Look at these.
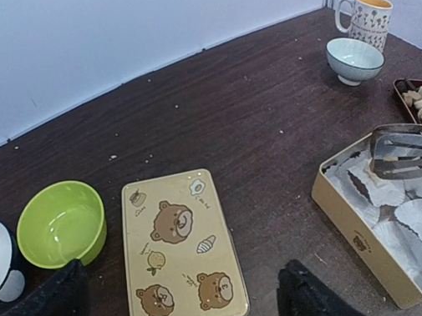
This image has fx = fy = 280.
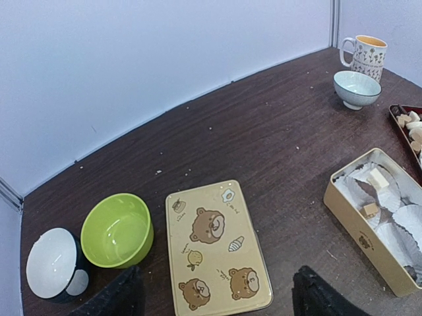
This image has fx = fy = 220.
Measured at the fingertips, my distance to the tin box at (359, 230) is 22.3 cm.
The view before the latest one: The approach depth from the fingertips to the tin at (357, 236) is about 11.3 cm.
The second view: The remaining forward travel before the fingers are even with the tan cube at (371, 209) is 14.1 cm.
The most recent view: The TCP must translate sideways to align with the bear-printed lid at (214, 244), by 0.5 cm to the left.
